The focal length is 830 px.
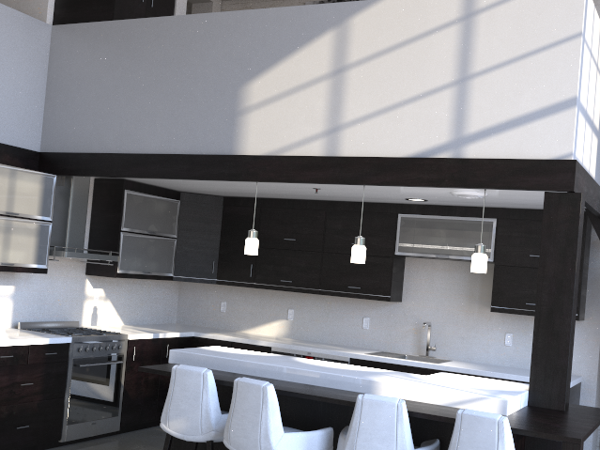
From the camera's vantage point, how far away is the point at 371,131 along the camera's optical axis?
578 centimetres

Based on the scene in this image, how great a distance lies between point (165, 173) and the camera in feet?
21.2

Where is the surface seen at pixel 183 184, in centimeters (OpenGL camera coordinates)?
(-108, 37, -772)

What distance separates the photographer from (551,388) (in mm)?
5101

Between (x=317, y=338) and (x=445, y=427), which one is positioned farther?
(x=317, y=338)

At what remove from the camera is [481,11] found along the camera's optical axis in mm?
5520

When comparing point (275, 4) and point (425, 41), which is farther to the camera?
point (275, 4)

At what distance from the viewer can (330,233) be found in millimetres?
8025

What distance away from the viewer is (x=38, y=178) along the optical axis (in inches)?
261

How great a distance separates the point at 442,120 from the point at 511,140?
474 mm

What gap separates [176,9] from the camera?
25.3ft

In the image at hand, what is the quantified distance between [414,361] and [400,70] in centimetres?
270

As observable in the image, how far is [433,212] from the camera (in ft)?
24.9

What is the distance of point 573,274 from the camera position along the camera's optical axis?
16.8 ft

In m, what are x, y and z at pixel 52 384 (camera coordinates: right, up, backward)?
(-1.94, -1.25, -6.42)

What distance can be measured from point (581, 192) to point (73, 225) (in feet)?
13.5

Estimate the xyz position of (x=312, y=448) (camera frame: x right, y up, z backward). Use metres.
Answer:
(0.07, -1.25, -4.63)

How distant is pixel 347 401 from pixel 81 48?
4010 millimetres

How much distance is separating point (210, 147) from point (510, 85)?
88.5 inches

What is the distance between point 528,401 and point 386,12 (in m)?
2.75

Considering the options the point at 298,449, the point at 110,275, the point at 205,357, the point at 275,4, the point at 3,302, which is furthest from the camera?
the point at 275,4

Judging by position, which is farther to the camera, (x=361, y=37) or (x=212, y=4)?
(x=212, y=4)

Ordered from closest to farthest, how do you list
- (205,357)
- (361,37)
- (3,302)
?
(205,357), (361,37), (3,302)
